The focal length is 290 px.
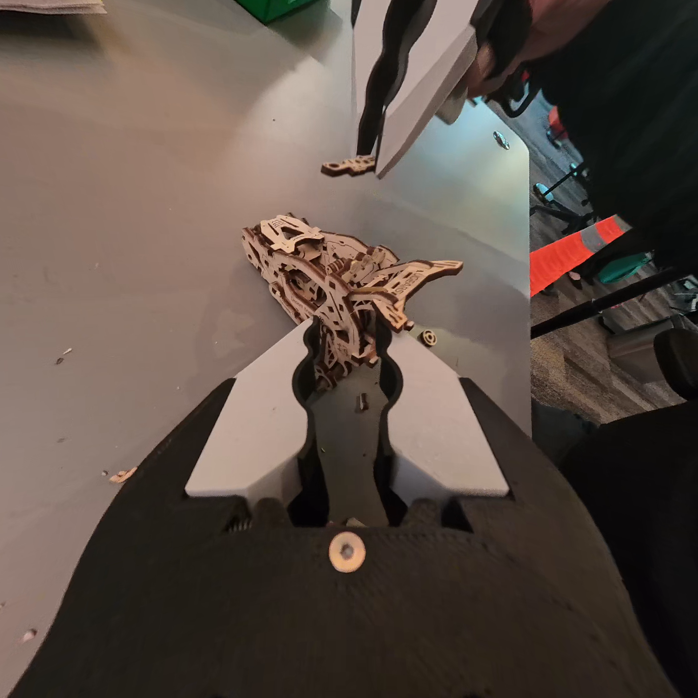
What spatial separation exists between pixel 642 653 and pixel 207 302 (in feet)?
0.570

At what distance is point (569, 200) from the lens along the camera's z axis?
2872 mm

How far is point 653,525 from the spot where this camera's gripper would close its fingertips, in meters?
0.208

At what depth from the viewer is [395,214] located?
25.8 centimetres

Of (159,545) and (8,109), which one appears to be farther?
(8,109)

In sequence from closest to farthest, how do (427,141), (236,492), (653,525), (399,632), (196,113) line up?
(399,632) < (236,492) < (653,525) < (196,113) < (427,141)

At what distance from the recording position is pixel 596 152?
0.229m

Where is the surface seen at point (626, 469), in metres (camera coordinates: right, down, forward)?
(0.196, 0.085, 0.207)

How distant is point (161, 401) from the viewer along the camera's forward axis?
0.416 ft

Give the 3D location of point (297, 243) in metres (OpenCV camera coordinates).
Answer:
(-0.027, -0.055, 0.152)

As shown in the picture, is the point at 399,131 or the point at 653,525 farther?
the point at 653,525

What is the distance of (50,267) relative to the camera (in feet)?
0.413

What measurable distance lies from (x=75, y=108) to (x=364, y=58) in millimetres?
155

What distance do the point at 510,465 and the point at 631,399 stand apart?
2631 millimetres

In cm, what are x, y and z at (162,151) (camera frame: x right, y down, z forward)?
(-11.0, -11.6, 17.2)

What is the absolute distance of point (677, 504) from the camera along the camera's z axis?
0.163 m

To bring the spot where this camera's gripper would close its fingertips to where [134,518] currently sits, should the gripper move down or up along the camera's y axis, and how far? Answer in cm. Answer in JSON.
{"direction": "down", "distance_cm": 4.9}

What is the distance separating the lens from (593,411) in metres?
1.646

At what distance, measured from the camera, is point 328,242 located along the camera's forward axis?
6.29 inches

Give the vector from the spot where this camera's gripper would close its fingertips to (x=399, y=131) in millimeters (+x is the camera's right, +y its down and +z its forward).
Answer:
(24, -90, -10)

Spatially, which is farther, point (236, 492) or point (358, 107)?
point (358, 107)

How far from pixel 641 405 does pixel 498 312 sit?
252.5 cm

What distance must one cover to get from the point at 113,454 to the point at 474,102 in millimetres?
627

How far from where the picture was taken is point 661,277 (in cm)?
51.1

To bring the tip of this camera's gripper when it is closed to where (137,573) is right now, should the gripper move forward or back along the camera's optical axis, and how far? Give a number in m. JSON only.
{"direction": "back", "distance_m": 0.102}

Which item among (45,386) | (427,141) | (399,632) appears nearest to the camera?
(399,632)

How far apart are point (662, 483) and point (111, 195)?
0.352m
